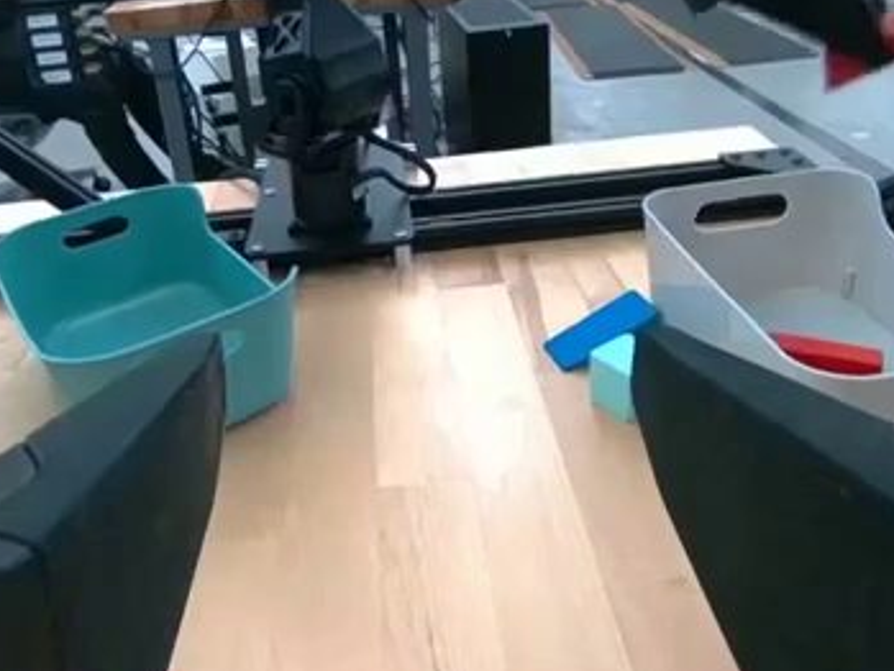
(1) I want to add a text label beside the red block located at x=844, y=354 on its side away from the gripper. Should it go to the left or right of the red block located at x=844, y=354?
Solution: right
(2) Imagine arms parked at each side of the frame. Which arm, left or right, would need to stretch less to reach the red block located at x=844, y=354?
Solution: right
